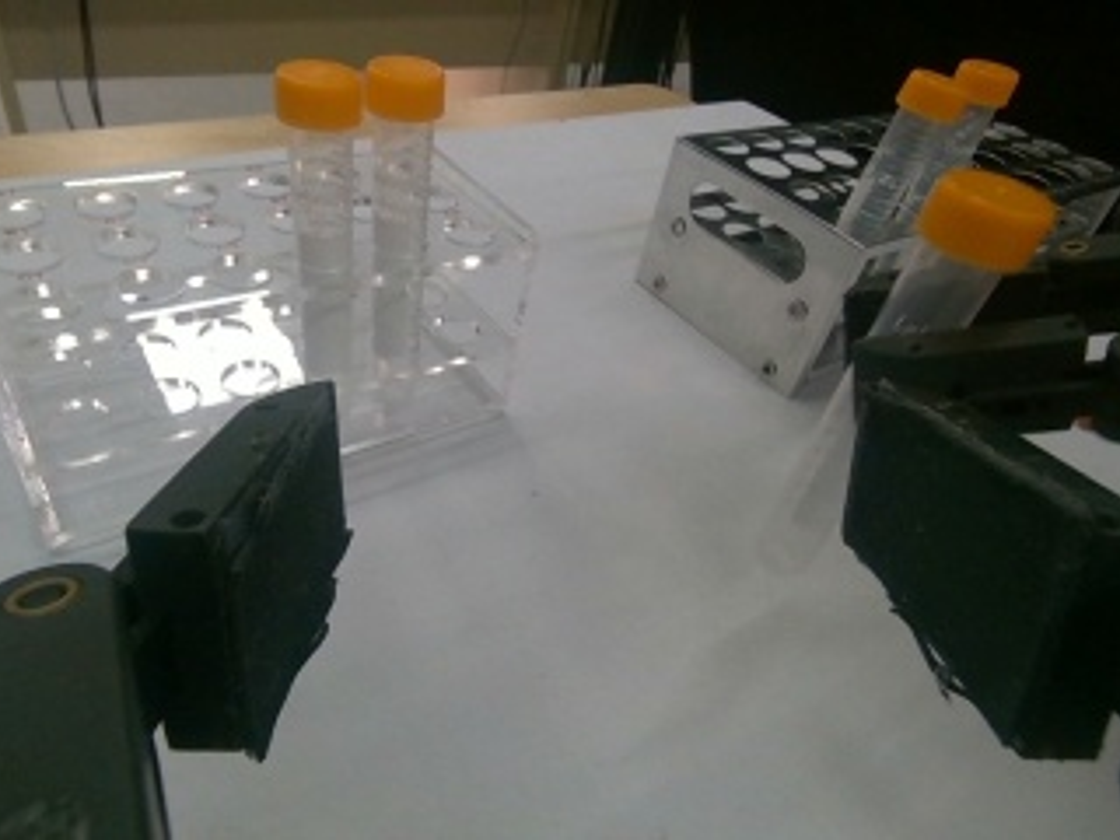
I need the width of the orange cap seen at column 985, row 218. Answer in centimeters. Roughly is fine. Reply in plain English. From the image, the width of the orange cap seen at column 985, row 218 is estimated at 2 centimeters.
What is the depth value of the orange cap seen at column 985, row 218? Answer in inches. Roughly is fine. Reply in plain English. The distance from the camera to the orange cap seen at column 985, row 218 is 5 inches.
